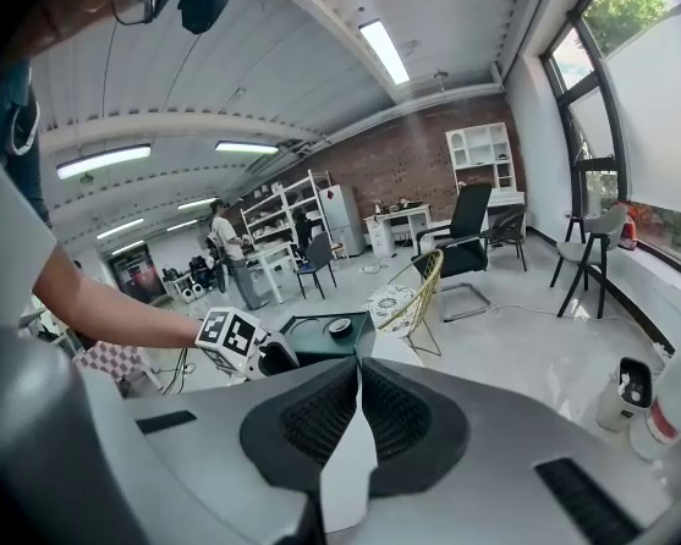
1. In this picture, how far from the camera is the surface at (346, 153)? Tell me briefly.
In camera coordinates, the surface at (346, 153) has a depth of 3.780 m.
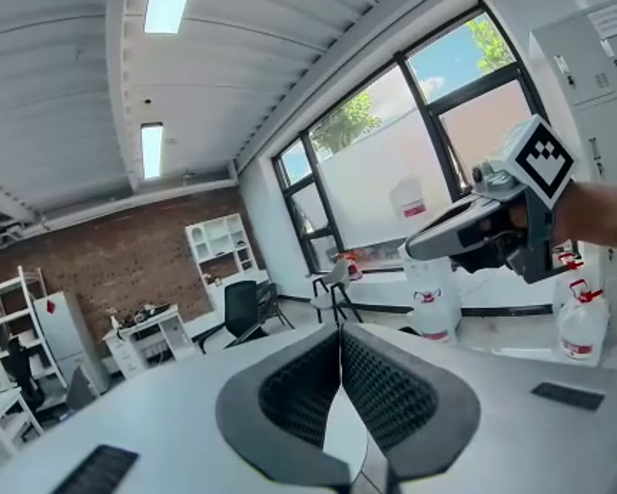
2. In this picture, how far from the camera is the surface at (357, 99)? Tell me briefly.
In camera coordinates, the surface at (357, 99) has a depth of 2.270 m.
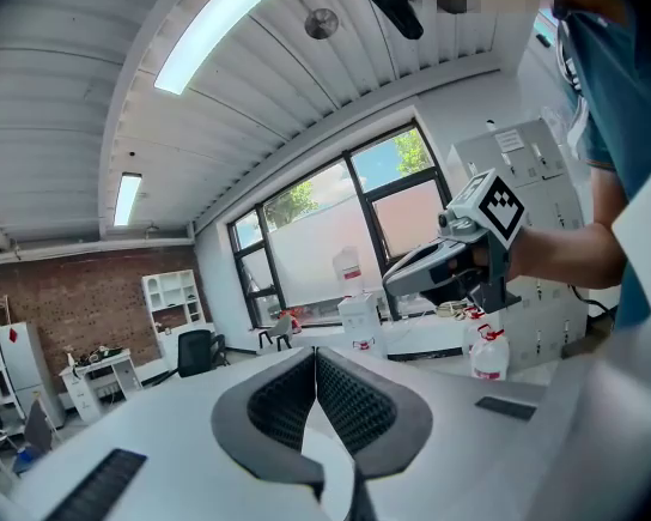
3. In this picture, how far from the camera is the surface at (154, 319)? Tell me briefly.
In camera coordinates, the surface at (154, 319) has a depth of 2.627 m.
